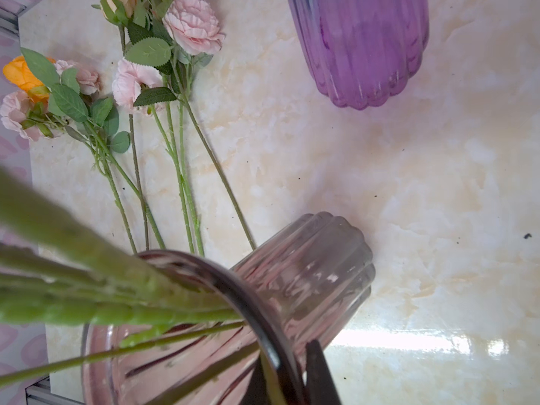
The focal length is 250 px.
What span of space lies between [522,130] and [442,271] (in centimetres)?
13.1

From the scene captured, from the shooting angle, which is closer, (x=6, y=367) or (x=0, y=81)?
(x=6, y=367)

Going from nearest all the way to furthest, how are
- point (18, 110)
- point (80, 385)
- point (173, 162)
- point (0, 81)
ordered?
1. point (173, 162)
2. point (18, 110)
3. point (80, 385)
4. point (0, 81)

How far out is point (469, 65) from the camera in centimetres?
21.6

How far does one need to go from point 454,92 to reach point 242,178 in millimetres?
236

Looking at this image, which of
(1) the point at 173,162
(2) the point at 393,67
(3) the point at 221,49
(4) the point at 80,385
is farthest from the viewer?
(4) the point at 80,385

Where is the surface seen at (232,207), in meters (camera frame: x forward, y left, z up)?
(0.329, 0.047, -0.006)

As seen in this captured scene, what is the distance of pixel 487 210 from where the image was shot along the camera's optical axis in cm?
20.9

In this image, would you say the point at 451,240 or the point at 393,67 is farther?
the point at 451,240

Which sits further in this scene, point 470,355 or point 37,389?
point 37,389

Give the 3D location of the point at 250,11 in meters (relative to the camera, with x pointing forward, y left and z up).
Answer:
(0.317, 0.023, 0.216)

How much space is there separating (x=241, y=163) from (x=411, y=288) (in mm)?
231

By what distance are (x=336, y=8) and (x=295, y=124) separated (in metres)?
0.145

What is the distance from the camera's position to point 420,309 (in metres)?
0.233

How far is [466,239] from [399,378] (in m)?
0.145

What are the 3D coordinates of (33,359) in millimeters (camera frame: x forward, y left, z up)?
(576, 512, -321)

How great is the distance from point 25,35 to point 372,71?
0.693 meters

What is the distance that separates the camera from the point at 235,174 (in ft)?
1.073

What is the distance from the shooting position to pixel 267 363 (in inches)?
2.90

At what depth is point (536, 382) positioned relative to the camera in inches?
7.58

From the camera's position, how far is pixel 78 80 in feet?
1.368

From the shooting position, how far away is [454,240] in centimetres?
22.0

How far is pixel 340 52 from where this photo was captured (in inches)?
7.03
